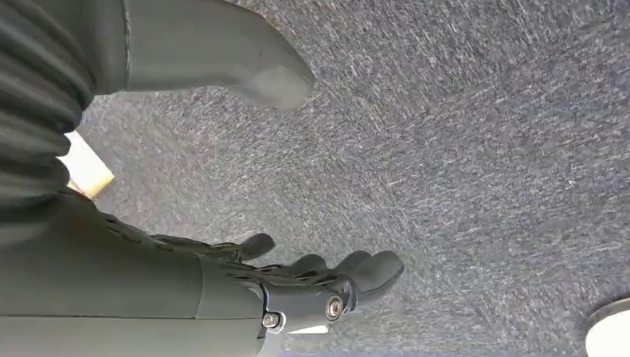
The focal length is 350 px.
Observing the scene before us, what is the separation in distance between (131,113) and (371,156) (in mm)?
806

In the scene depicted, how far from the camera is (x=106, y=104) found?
113.7cm

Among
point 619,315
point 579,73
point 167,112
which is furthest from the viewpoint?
point 167,112

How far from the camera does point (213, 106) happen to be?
3.054 ft

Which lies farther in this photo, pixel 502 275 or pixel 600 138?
pixel 502 275

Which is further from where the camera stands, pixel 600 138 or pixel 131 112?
pixel 131 112

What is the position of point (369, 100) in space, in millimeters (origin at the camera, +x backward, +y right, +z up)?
(-734, 116, 165)

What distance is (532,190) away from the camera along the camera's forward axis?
0.691 m

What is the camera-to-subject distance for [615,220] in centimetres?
65.5

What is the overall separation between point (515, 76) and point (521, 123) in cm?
9.0

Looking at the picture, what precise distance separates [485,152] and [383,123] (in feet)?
0.694

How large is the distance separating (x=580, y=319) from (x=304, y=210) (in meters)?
0.719

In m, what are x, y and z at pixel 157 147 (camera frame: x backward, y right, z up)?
(-1.146, -0.530, 0.103)

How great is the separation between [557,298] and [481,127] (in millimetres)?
470

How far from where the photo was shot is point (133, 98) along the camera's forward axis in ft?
3.479

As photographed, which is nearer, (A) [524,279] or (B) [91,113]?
(A) [524,279]

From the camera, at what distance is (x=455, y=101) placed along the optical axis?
660 millimetres

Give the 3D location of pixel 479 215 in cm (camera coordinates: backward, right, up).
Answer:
(-77.1, 36.6, -8.3)

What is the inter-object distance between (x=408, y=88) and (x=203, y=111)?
1.857ft

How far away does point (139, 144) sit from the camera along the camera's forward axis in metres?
1.180

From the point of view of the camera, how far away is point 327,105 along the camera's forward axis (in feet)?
2.566

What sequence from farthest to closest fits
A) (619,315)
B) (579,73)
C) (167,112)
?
(167,112)
(619,315)
(579,73)

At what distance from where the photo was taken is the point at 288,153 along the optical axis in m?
0.910
